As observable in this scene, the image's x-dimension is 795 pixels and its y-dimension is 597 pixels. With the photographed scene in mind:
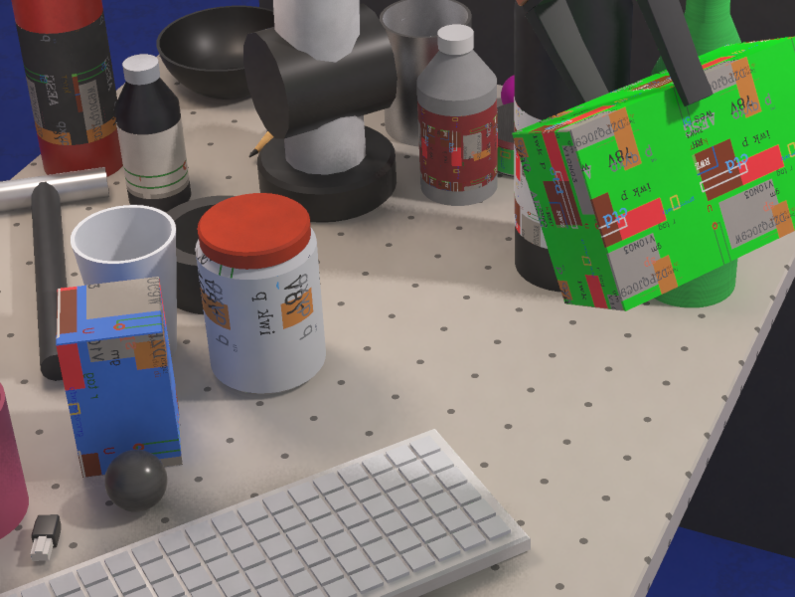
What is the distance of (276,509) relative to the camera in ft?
3.727

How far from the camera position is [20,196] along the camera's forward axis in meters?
1.471

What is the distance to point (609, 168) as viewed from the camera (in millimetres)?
912

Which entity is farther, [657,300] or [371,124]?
[371,124]

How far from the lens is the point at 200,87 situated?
1.598 metres

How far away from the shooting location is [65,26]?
1.430 m

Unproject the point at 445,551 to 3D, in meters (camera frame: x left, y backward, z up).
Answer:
(-0.031, -1.097, -0.165)

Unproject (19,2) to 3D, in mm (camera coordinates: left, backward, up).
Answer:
(320, -1426, 250)

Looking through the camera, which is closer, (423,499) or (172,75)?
(423,499)

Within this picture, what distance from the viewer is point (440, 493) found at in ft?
3.762

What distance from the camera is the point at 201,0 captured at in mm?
3344

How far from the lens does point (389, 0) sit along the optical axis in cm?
183.5

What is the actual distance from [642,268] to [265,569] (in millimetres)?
335

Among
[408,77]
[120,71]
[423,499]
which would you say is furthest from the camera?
[120,71]

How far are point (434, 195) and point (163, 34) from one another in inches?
14.05

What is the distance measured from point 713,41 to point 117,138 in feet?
1.883

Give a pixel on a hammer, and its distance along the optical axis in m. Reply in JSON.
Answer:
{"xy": [51, 242], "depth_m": 1.398}

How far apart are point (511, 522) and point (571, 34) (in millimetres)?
326
